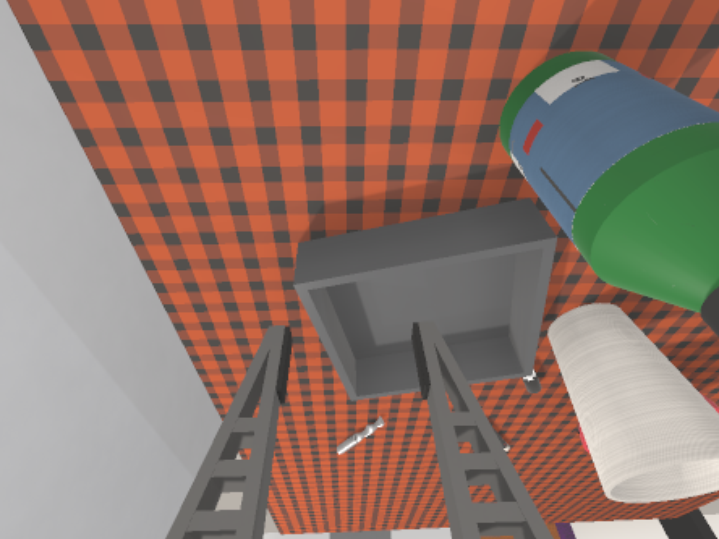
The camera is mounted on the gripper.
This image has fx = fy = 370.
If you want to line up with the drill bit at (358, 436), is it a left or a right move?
right
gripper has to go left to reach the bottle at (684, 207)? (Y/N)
N
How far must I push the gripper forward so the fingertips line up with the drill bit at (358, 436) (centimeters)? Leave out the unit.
12.4
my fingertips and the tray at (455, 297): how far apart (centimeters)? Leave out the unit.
18.8
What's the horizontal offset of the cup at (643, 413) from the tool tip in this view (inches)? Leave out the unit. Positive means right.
7.0
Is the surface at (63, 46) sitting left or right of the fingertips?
left
